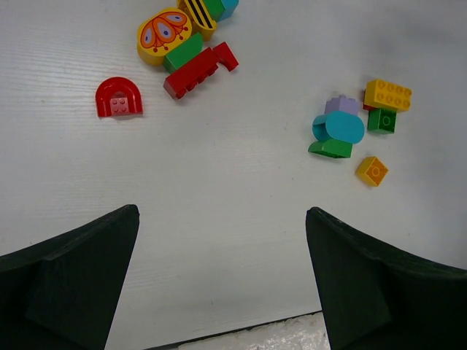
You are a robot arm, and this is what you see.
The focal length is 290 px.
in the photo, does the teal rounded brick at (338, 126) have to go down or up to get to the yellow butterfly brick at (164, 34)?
Up
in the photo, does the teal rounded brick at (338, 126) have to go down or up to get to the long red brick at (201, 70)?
Up
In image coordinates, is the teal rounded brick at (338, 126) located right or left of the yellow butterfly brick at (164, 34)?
Right
